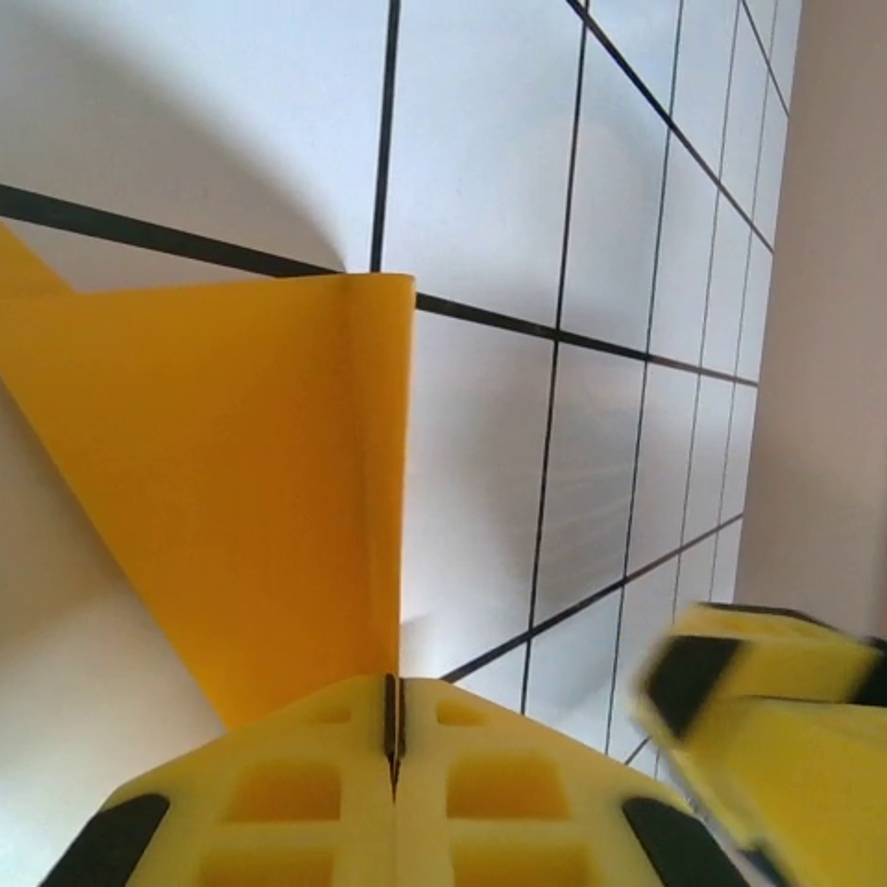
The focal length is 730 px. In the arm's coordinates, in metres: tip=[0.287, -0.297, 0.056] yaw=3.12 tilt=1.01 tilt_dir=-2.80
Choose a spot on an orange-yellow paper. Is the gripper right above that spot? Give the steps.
Orange-yellow paper: pixel (222, 424)
Spot straight below the gripper: (166, 633)
Offset right in the picture: about 0.011 m
Offset up in the picture: about 0.033 m
Picture right, in the arm's axes = (cos(yaw), sin(yaw)) = (cos(3.12), sin(3.12)) = (-1.000, 0.022)
Picture up, in the arm's axes = (-sin(yaw), cos(yaw)) = (-0.022, -1.000)
Move = offset right * picture right + offset up * picture up = 0.011 * (-1.000, 0.022) + 0.033 * (-0.022, -1.000) = (-0.012, -0.033) m
Goal = tip + move = (0.287, -0.297) + (-0.012, -0.033) = (0.275, -0.330) m
Length of the move = sqrt((-0.012)^2 + (-0.033)^2) = 0.035 m
Lined up (within 0.02 m)? 0.035 >= 0.02, so no
